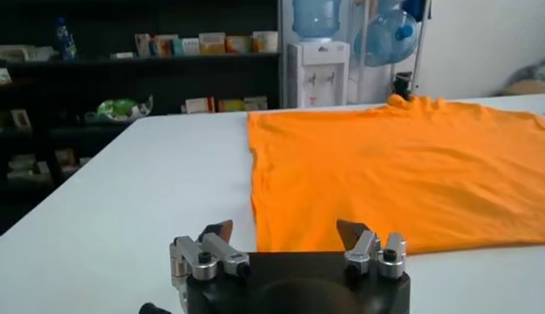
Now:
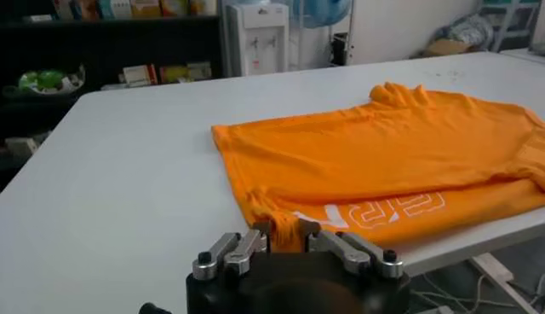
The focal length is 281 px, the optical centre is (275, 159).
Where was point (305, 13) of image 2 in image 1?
[367, 51]
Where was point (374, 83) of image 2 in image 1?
hidden
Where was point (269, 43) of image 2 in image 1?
[327, 80]
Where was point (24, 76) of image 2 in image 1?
[102, 104]
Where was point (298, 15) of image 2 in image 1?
[359, 53]
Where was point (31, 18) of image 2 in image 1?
[116, 55]
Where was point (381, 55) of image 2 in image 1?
[449, 96]
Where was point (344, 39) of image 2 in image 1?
[408, 78]
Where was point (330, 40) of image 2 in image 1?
[392, 79]
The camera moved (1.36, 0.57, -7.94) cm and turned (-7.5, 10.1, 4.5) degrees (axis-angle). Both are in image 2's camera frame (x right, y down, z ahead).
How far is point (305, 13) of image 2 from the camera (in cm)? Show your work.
In image 1: (367, 51)
Lens distortion: small
With the camera's turn undone = (367, 51) rotated by (7.5, -10.1, -4.5) degrees = (308, 6)
Shift in y = 6 - 13 = -7 px, too small to triangulate
Depth ~ 162.1 cm
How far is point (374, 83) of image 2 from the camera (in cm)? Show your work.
In image 1: hidden, so can't triangulate
Depth ~ 67.0 cm
